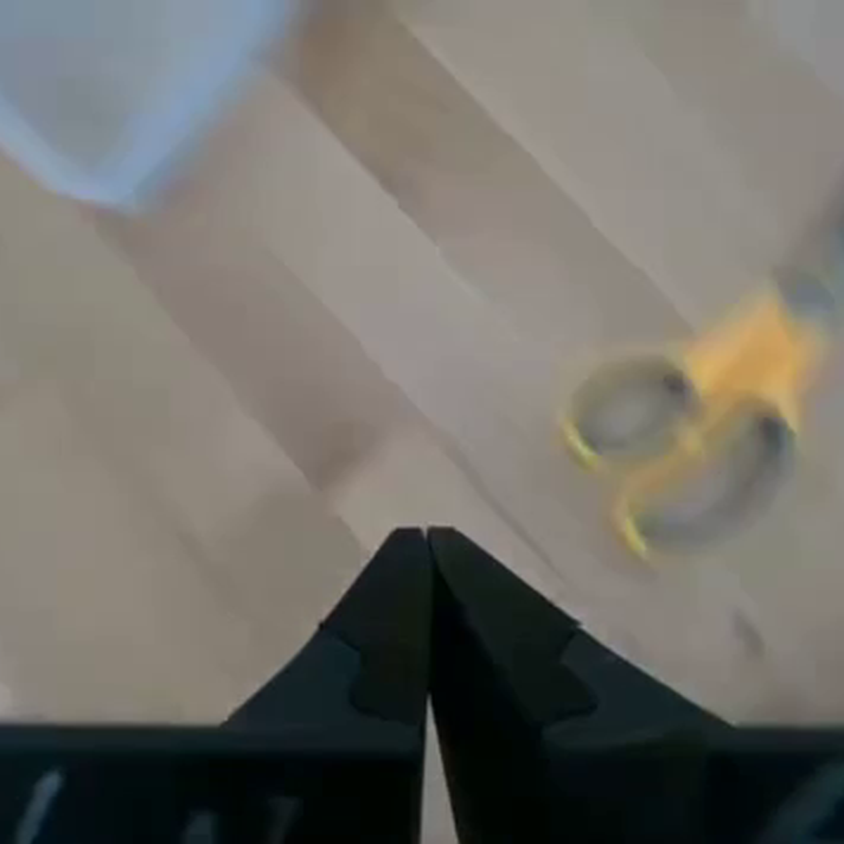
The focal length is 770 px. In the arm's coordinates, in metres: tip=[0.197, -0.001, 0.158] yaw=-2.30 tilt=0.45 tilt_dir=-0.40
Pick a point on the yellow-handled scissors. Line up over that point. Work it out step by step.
Yellow-handled scissors: at (683, 416)
Spot straight below the gripper: (459, 508)
Gap right in the image ≈ 0.080 m
Gap up in the image ≈ 0.033 m
Image right, in the arm's axes = (cos(yaw), sin(yaw)) = (cos(-2.30), sin(-2.30)) = (-0.666, -0.746)
Image up, in the arm's axes = (-sin(yaw), cos(yaw)) = (0.746, -0.666)
Move = gap right · image right + gap up · image up = 0.080 · (-0.666, -0.746) + 0.033 · (0.746, -0.666) = (-0.029, -0.082) m
Target = tip + move = (0.197, -0.001) + (-0.029, -0.082) = (0.168, -0.083) m
Length of the move = √((-0.029)² + (-0.082)²) = 0.087 m
Lined up before moving (within 0.02 m)? 0.087 ≥ 0.02, so no
